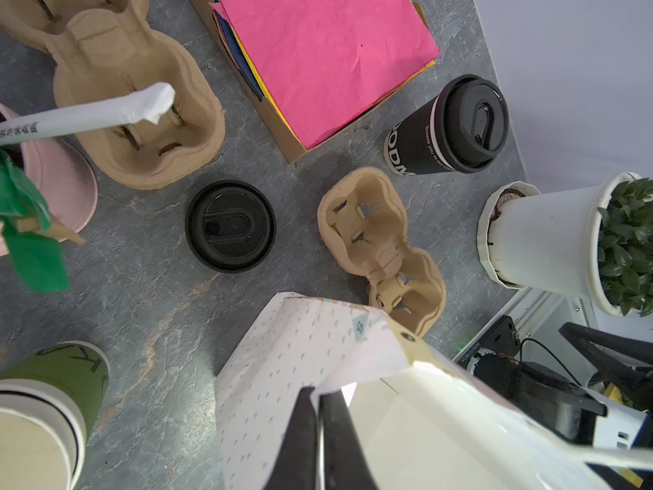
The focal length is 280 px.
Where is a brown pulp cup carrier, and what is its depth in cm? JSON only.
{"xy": [363, 221], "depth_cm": 34.2}
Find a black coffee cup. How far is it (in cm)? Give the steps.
Position in the image: (454, 133)
Opposite edges: (424, 104), (478, 171)
Apparent size = sqrt((478 - 424)**2 + (171 - 104)**2) = 86 px
Physical size ~ 8.4 cm
Distance from the camera = focal length * physical size / apparent size = 280 * 8.4 / 86 = 27.3 cm
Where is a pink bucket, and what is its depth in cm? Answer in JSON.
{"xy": [57, 168], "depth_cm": 18.5}
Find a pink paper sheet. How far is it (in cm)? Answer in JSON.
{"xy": [332, 52], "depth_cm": 28.3}
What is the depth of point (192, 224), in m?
0.270
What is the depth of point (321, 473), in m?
0.065
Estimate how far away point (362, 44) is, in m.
0.294
